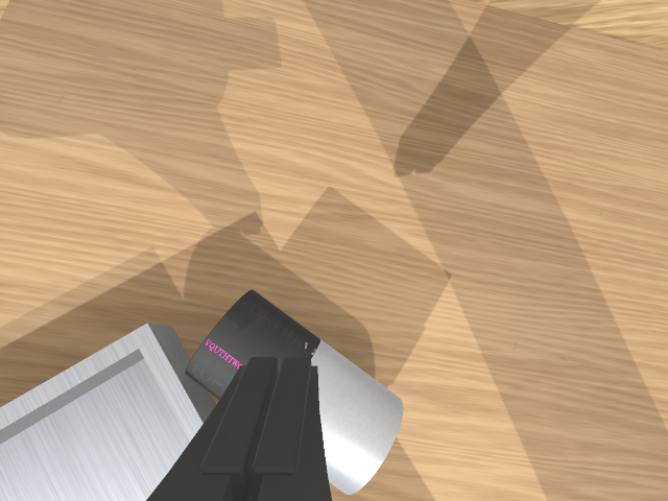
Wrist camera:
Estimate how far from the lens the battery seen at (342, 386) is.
4.3 in
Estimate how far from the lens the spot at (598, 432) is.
5.9 in
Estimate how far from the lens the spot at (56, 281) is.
5.3 in
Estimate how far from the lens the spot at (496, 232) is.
6.4 in
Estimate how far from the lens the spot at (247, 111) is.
6.3 in
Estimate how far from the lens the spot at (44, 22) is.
6.1 in
